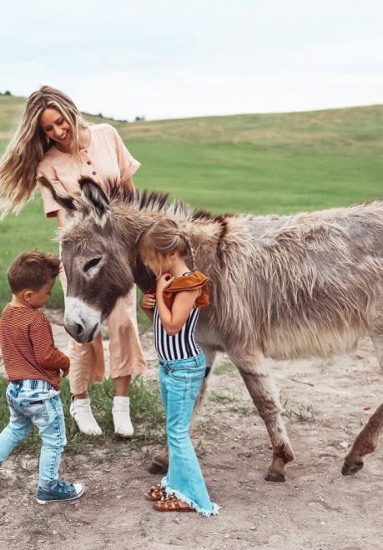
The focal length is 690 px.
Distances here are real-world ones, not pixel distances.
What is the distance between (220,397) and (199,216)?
2205mm

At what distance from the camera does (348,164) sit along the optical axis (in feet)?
109

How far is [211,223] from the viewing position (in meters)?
4.73

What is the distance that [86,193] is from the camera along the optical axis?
4.31 metres

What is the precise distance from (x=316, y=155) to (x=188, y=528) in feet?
111

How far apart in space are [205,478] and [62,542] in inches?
47.3

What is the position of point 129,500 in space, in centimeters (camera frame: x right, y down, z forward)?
(-40, 145, 445)

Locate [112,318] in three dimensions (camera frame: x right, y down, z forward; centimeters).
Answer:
(-63, 35, 548)

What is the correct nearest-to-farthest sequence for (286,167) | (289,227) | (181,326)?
(181,326) < (289,227) < (286,167)

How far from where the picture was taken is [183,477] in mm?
4246

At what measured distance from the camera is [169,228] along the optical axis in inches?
161

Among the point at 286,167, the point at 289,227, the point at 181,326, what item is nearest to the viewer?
the point at 181,326

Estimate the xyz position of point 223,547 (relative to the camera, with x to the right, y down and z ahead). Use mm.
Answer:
(175, 1506, 3809)

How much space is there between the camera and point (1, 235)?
15.0 m

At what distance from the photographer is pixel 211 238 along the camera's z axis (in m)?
4.63

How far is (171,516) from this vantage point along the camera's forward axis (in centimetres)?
418

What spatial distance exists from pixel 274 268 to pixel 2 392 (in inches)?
110

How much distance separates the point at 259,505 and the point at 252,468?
605 millimetres

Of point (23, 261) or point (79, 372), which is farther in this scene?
point (79, 372)

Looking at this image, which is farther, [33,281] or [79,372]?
[79,372]

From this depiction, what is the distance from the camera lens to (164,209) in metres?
4.73

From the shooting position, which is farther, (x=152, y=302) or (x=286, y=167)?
(x=286, y=167)

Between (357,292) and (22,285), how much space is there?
2.17m
